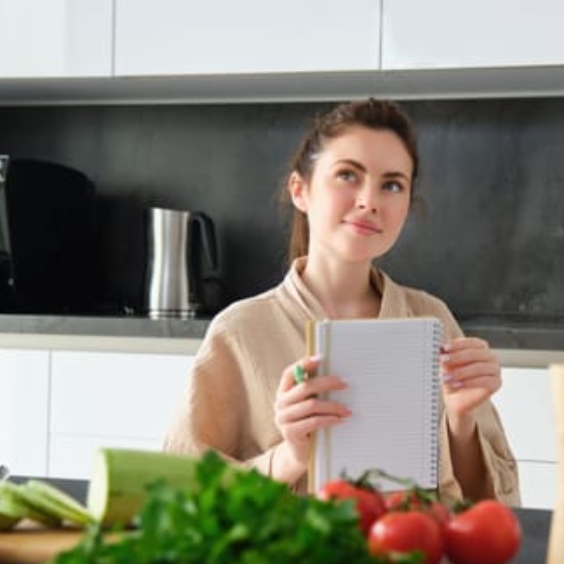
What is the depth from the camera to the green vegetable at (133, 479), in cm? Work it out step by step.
Opposite edges: (89, 482), (191, 482)
Real size parallel to the image plane ≈ 8.8 cm
Size in pixels = 191 − 89 = 102 px
Focal length ≈ 1170 px
Depth = focal length × real size / size in pixels = 1170 × 8.8 / 102 = 100.9 cm
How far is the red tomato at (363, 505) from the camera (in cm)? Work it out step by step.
Opposite edges: (328, 481), (375, 521)
Real size parallel to the image plane ≈ 5.0 cm
Size in pixels = √((375 − 328)² + (521 − 481)²) = 62 px
Depth = focal length × real size / size in pixels = 1170 × 5.0 / 62 = 94.4 cm
